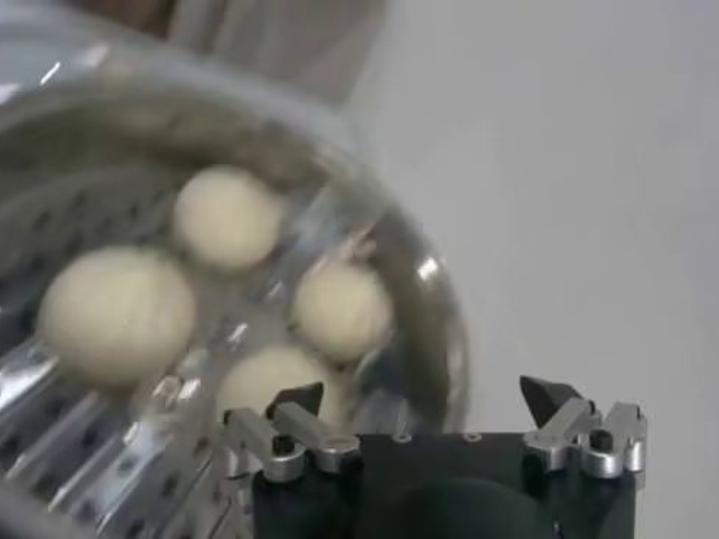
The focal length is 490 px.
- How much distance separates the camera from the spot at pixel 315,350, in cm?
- The depth is 35.2 cm.
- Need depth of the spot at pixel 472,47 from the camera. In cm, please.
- I'd say 63.4 cm.
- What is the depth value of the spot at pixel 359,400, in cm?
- It's 34.3 cm away.
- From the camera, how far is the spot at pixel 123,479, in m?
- Its depth is about 0.244 m.
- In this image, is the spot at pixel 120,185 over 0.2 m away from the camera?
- yes
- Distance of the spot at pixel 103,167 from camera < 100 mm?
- no
